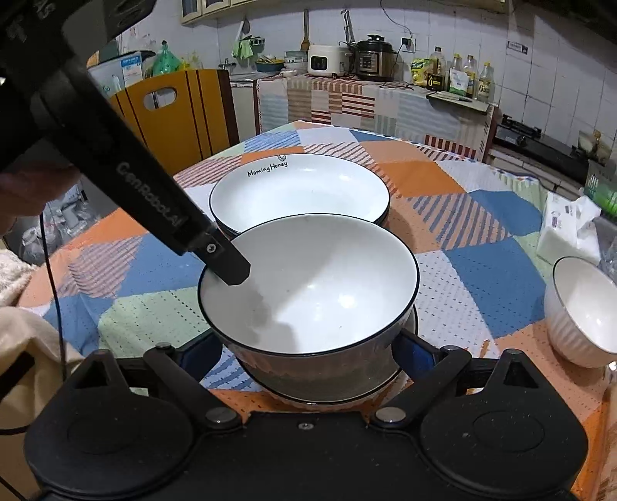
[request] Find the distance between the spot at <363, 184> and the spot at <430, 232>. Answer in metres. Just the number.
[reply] 0.101
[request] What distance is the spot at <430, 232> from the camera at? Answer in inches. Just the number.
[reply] 12.9
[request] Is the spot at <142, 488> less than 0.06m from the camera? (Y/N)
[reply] Y.
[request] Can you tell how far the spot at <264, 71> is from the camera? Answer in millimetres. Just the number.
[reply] 1629
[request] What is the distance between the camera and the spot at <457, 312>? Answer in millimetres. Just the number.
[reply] 239
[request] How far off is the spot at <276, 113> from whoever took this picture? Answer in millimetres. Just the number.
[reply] 1554
